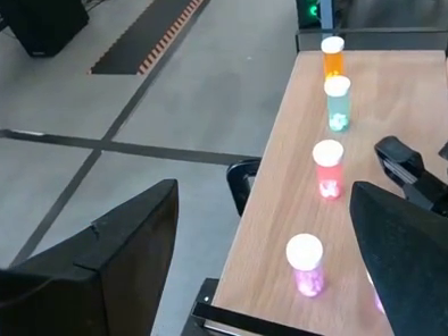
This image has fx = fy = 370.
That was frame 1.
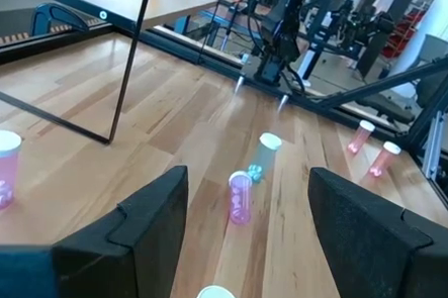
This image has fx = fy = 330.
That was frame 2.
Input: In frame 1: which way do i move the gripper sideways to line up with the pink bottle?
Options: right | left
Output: right
